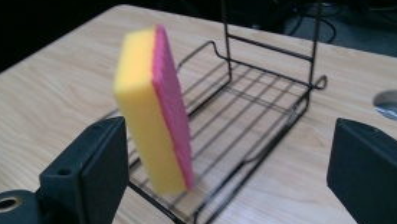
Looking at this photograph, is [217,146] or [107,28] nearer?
[217,146]

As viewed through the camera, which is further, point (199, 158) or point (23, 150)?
point (23, 150)

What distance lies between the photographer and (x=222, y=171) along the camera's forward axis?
29.7cm

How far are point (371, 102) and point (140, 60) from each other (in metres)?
0.260

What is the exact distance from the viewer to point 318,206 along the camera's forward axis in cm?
25.2

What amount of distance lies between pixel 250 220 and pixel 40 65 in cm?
44.0

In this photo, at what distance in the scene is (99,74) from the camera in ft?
1.548

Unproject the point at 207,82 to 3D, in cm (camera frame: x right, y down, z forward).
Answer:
(1.2, -3.8, 40.8)

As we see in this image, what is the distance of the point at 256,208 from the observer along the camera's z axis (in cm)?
26.1

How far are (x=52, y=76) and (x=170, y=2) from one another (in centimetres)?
108.7

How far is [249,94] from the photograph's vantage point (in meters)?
0.375

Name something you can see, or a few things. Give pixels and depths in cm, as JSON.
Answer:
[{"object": "rack", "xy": [274, 49], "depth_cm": 32.4}, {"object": "sponge", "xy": [147, 115], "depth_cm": 18.8}]

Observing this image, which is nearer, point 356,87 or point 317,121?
point 317,121

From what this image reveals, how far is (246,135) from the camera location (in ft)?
1.071

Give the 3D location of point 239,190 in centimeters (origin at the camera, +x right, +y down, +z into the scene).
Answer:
(3.7, 7.1, 27.8)

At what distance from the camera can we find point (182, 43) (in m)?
0.494

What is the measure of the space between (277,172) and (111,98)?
0.796 ft

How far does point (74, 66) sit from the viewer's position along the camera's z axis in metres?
0.500
